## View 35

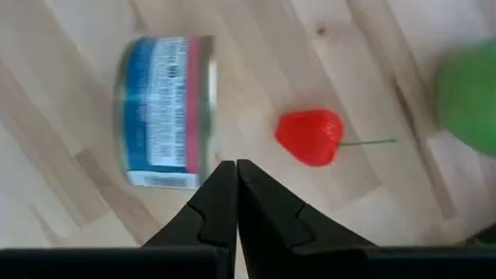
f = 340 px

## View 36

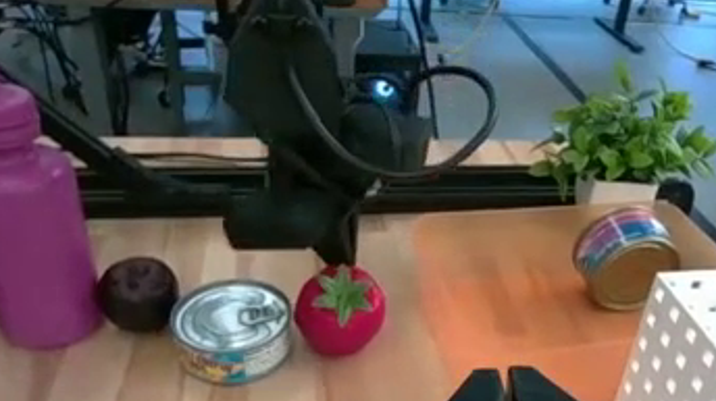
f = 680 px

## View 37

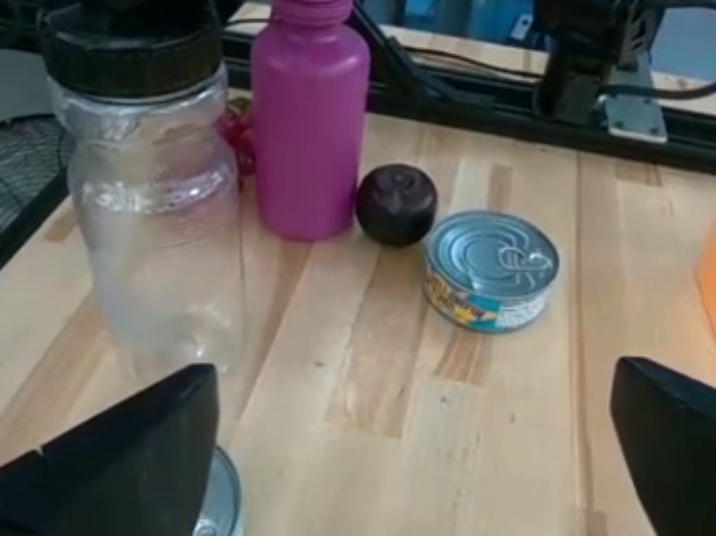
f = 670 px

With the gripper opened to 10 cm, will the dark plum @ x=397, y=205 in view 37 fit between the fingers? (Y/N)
Y
